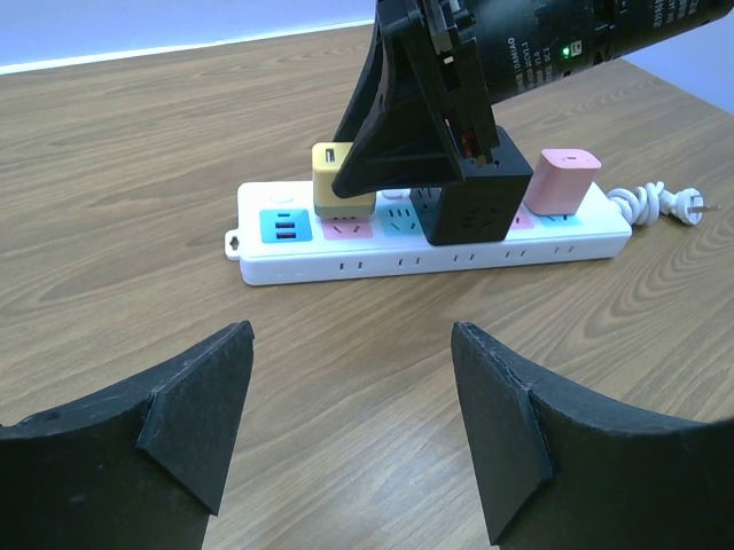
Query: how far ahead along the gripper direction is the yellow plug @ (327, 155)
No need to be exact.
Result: 6 in
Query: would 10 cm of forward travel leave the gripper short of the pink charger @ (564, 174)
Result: Yes
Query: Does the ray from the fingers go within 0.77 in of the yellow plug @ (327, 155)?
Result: No
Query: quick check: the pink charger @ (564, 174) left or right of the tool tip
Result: Right
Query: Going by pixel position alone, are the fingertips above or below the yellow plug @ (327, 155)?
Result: Below
